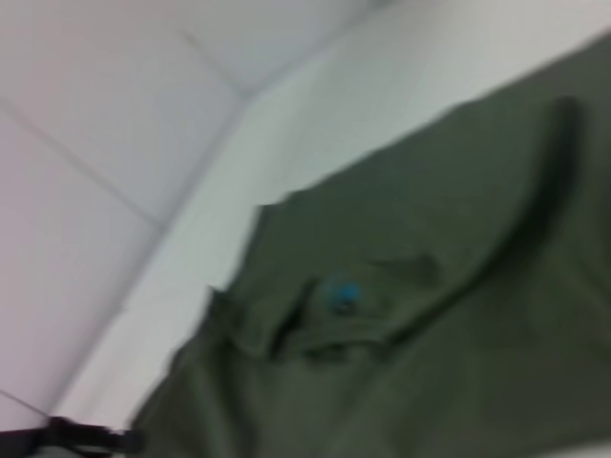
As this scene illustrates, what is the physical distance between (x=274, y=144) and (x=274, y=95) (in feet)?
0.92

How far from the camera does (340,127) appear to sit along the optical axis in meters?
0.86

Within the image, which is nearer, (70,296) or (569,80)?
(569,80)

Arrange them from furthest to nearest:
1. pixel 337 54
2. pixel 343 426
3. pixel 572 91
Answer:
pixel 337 54, pixel 572 91, pixel 343 426

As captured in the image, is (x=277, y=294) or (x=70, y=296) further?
(x=70, y=296)

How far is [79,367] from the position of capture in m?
1.02

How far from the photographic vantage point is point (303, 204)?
0.74 metres

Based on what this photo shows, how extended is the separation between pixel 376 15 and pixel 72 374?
86.1 cm

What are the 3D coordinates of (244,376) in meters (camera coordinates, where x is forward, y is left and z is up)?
(0.567, 0.065, -0.142)

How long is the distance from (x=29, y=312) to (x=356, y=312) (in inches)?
27.94

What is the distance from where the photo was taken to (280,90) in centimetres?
128.8

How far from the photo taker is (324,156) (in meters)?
0.83

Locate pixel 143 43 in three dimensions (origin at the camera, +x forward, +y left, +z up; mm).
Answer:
(1210, 348, 390)

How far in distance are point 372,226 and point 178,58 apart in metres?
0.84

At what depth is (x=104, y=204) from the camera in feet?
3.65

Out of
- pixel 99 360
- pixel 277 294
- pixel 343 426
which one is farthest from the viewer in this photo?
pixel 99 360

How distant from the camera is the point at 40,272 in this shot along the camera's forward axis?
1.01 metres

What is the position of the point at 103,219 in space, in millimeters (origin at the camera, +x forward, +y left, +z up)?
(1104, 394, 21)

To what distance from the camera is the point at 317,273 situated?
23.68 inches

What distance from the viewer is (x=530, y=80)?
564 mm

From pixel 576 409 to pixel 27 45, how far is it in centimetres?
108.1

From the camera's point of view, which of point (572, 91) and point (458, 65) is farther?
point (458, 65)

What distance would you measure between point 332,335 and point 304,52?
2.842 feet
